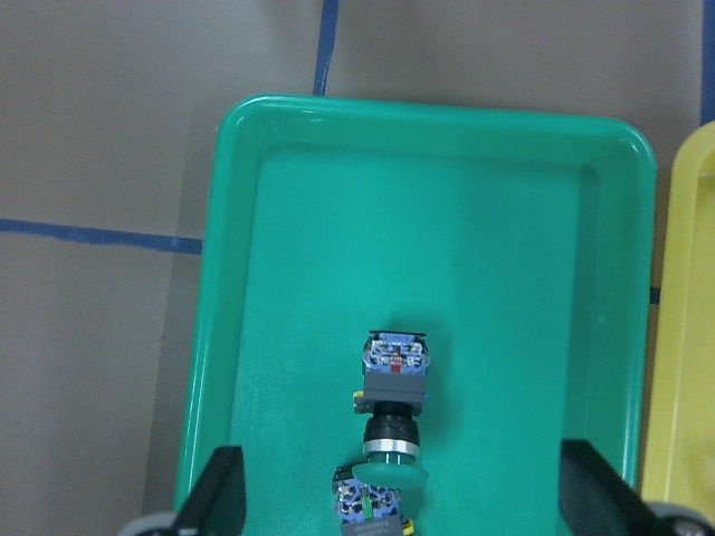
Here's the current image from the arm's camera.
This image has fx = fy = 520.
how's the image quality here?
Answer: Evenly lit, slightly soft
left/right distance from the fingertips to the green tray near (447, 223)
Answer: Right: 4.1 cm.
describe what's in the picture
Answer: A top-down view of a green tray holding push-button switch parts, with dark gripper fingers at the bottom and part of a yellow tray on the right.
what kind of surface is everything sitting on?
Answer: Grey surface with blue tape lines
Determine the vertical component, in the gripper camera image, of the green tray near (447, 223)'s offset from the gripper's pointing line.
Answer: Up: 6.7 cm.
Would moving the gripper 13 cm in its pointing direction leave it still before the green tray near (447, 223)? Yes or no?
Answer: Yes.
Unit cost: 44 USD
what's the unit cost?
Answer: The unit cost is 44 USD.
